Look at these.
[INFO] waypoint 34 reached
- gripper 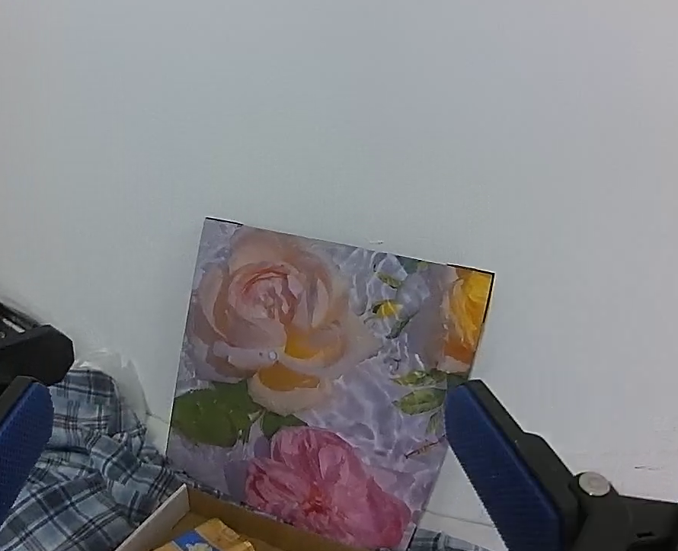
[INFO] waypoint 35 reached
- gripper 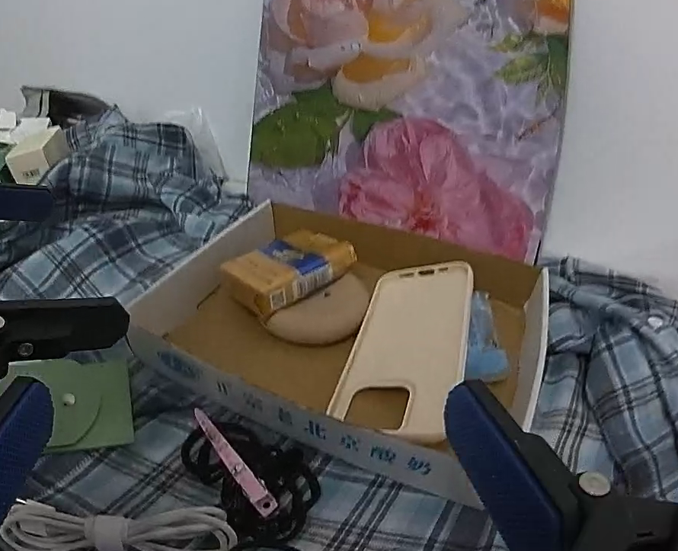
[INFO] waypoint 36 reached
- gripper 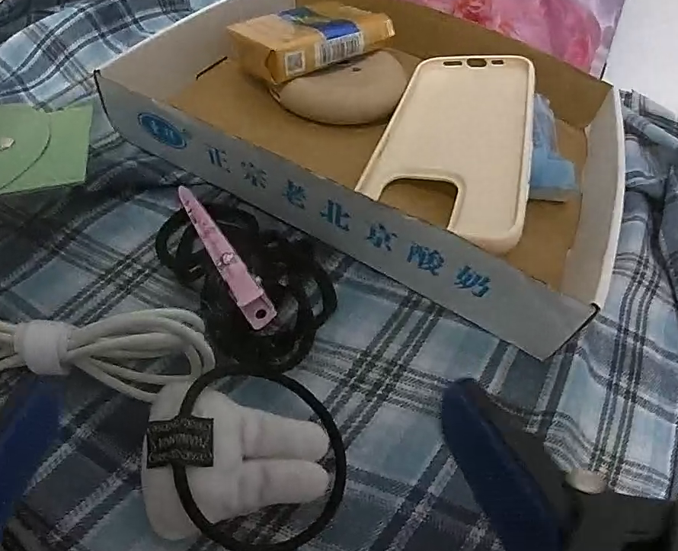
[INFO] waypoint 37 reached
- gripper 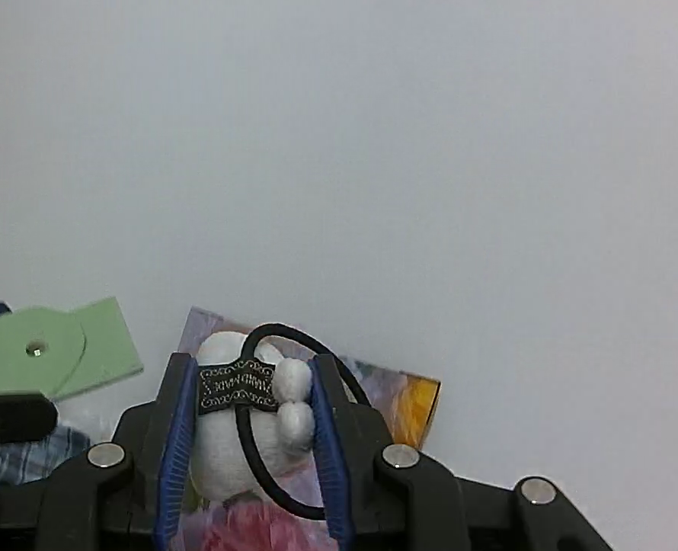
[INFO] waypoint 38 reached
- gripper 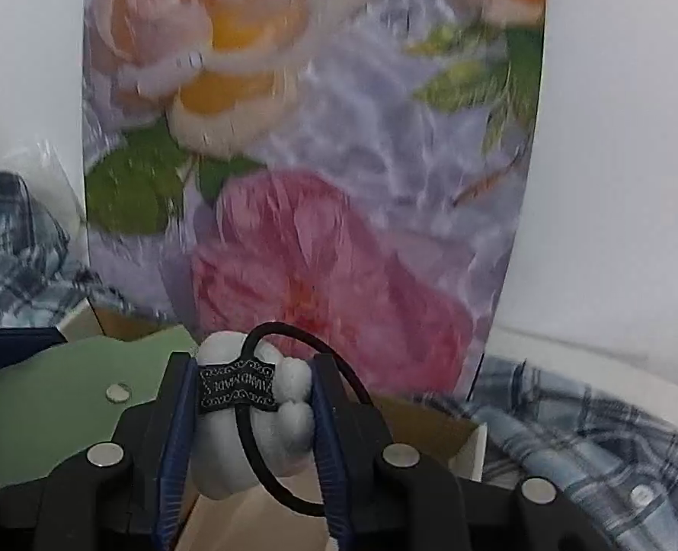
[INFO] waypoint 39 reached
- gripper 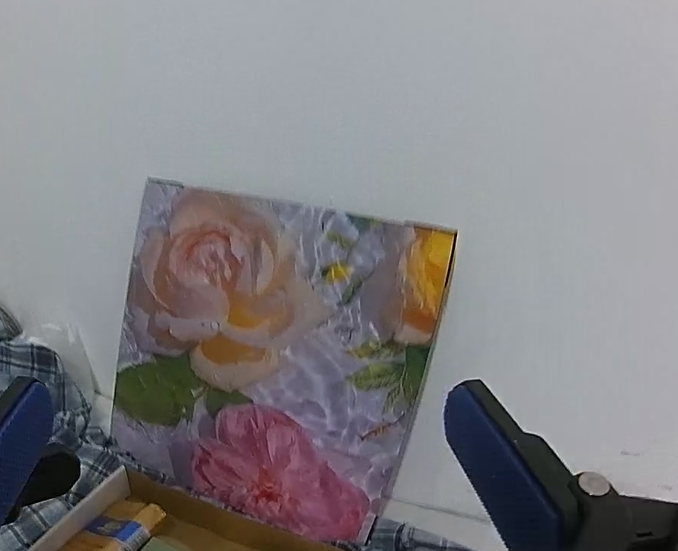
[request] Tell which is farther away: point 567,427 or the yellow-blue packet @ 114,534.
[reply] Point 567,427.
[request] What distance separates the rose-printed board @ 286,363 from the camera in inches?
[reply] About 15.3in.
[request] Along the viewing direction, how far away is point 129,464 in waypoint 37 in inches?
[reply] About 2.9in.
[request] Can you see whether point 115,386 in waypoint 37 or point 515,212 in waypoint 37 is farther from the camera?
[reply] Point 115,386 in waypoint 37.
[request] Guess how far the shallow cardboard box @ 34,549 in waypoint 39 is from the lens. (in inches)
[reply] About 10.1in.
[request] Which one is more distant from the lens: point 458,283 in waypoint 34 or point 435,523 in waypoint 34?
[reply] Point 435,523 in waypoint 34.
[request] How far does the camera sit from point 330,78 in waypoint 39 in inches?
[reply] About 14.4in.
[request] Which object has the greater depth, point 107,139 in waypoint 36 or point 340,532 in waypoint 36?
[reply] Point 107,139 in waypoint 36.
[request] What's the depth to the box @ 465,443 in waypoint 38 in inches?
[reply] About 8.4in.
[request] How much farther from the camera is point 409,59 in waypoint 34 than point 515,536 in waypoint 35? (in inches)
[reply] 12.2in.
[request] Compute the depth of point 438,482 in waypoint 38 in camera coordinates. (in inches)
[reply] About 3.0in.
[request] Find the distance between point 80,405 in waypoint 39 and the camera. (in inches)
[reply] About 18.6in.
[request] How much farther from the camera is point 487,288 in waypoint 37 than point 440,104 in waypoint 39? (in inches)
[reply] 3.8in.
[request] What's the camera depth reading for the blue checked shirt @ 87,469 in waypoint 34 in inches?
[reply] About 17.3in.
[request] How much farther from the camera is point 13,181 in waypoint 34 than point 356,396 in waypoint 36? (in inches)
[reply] 16.7in.
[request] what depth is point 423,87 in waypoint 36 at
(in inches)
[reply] About 9.7in.
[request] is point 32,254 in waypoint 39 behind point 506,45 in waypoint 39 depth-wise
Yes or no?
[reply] Yes.
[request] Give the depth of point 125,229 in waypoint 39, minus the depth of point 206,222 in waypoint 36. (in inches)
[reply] 11.3in.
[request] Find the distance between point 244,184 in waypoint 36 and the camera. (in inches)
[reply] About 7.4in.
